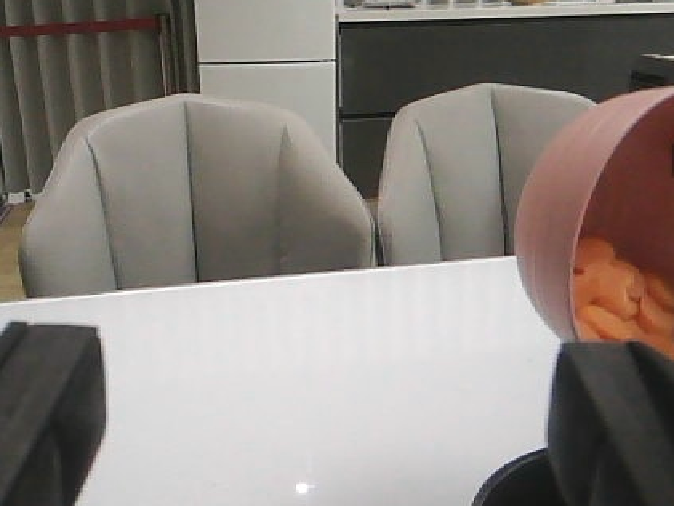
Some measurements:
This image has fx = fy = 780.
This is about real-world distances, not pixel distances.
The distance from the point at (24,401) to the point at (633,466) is 70 mm.
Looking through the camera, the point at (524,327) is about 795 mm away.
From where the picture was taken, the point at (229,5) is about 3170 mm away.
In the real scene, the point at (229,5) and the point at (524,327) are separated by 2687 mm, point to point.
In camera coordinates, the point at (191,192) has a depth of 1197 mm.
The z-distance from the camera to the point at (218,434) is 622 mm.
